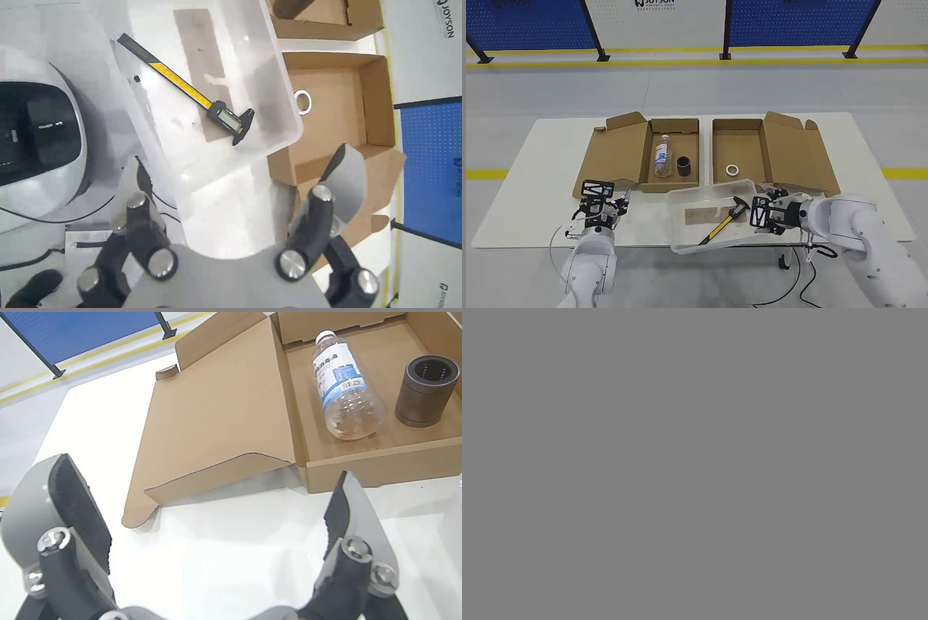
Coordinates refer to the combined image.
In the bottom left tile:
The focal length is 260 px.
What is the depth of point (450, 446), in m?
0.23
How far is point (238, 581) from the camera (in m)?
0.29
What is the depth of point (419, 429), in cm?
30.7
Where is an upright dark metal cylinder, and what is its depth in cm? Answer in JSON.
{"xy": [424, 391], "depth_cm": 26.6}
